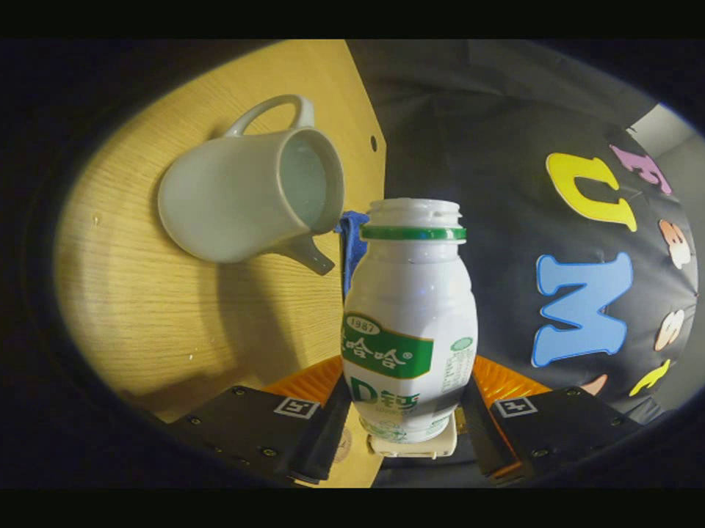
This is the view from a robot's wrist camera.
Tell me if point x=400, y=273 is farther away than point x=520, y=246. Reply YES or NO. NO
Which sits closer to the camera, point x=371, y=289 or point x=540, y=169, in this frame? Point x=371, y=289
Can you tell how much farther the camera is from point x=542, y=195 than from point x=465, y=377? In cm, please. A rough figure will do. 30 cm
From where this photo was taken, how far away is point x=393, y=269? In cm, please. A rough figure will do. 8 cm
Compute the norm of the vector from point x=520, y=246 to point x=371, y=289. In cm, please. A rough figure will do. 50 cm
